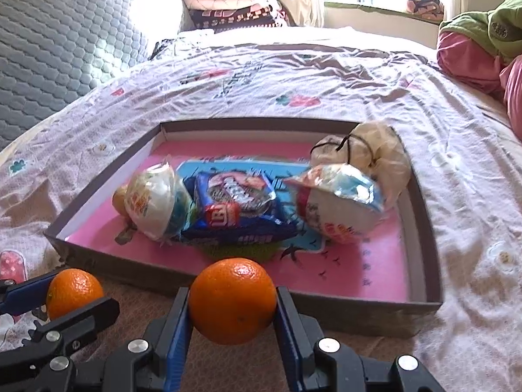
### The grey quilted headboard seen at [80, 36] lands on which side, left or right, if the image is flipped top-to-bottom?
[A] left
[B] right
[A]

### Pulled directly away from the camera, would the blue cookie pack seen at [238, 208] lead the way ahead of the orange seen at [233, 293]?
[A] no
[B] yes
[B]

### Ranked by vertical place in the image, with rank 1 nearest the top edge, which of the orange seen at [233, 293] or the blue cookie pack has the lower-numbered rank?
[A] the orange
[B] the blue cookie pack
[B]

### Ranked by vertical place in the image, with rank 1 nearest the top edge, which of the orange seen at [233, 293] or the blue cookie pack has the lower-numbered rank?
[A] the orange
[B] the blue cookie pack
[B]

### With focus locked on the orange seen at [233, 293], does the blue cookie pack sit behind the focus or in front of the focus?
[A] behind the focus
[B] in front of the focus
[A]

